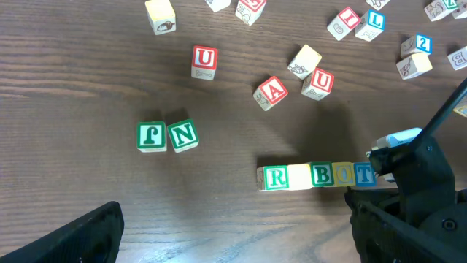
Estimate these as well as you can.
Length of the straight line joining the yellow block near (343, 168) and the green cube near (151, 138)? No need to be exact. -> 23 cm
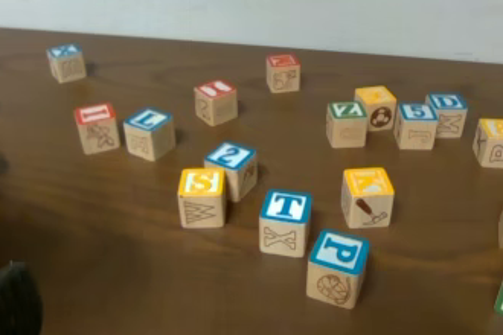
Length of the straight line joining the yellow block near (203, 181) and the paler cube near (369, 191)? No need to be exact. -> 11 cm
